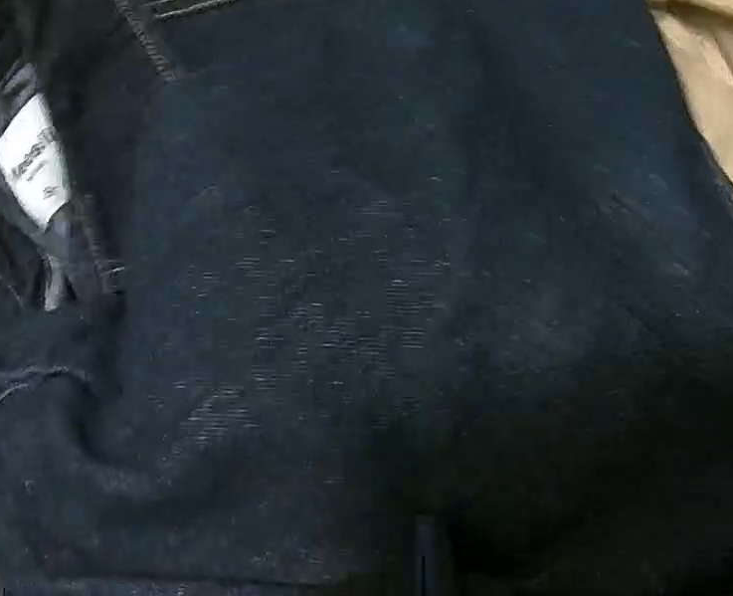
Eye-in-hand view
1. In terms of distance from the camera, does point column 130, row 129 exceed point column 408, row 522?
yes
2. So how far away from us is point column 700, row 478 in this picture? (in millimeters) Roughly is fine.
~94 mm
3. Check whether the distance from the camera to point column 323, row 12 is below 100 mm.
no
